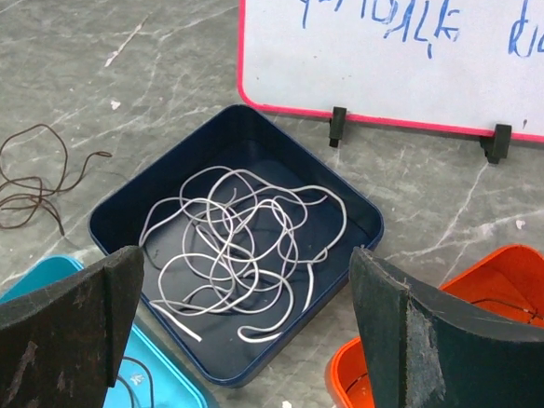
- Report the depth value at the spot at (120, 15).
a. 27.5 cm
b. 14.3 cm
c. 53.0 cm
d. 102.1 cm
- c.
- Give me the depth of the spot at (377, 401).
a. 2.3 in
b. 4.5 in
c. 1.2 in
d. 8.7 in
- b.
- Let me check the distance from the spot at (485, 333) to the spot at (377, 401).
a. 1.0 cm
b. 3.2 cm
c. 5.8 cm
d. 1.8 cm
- c.
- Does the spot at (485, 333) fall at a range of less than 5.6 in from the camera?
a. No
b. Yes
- b.
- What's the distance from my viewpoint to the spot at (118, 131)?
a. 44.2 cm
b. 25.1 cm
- a.
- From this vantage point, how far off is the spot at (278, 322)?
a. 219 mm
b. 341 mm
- b.
